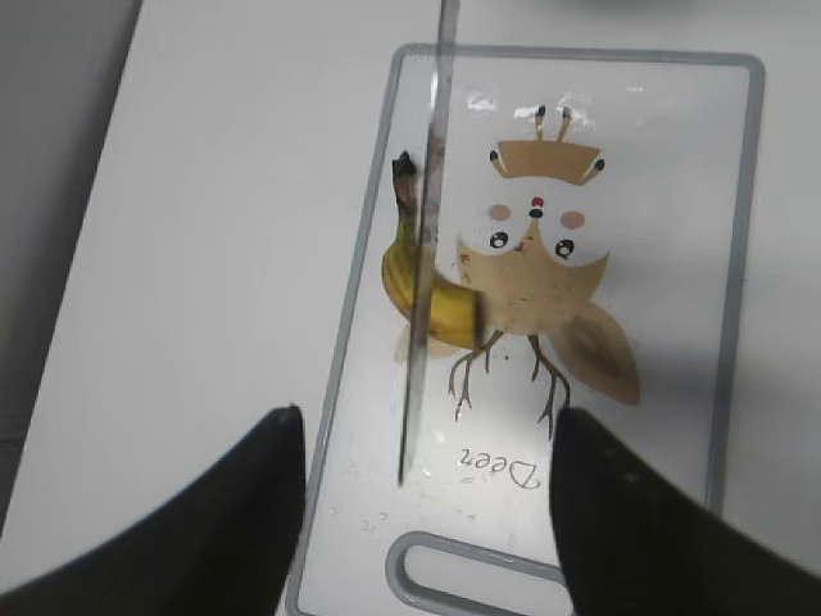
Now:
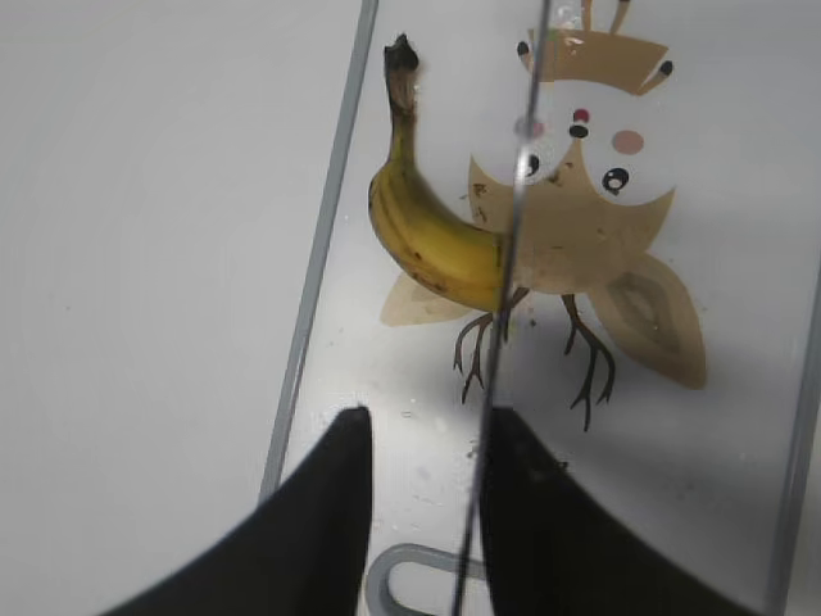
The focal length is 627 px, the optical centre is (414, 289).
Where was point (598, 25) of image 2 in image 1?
[548, 136]
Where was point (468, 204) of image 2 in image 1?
[457, 270]
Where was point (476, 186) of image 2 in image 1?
[462, 256]
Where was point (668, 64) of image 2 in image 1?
[601, 162]
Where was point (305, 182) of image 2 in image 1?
[338, 258]
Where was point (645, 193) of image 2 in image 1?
[587, 256]
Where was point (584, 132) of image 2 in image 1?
[540, 214]
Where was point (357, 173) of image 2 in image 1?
[375, 249]
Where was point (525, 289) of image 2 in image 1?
[500, 332]
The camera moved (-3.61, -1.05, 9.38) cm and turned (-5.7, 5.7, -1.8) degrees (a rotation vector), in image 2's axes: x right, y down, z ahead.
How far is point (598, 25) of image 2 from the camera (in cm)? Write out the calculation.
Match in image 1: (548, 136)
Lens distortion: small
Without the rotation = (548, 136) rotated by (5.7, -5.7, 1.8) degrees = (493, 75)
Shift in x = 493 - 598 = -105 px
Pixels from centre = 493 - 414 = 79 px
Depth = (focal length × move right - pixels from centre × move ahead) / shift = (627 × (-3.61) - 79 × 9.38) / (-105) = (-2263.47 - 741.02) / (-105) = -3004.49 / (-105) = 28.6 cm
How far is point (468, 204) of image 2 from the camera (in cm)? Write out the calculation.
Match in image 1: (457, 270)
Lens distortion: small
Without the rotation = (457, 270) rotated by (5.7, -5.7, 1.8) degrees = (396, 208)
Shift in x = 396 - 468 = -72 px
Pixels from centre = 396 - 414 = -18 px
Depth = (focal length × move right - pixels from centre × move ahead) / shift = (627 × (-3.61) - (-18) × 9.38) / (-72) = (-2263.47 - (-168.84)) / (-72) = -2094.63 / (-72) = 29.1 cm
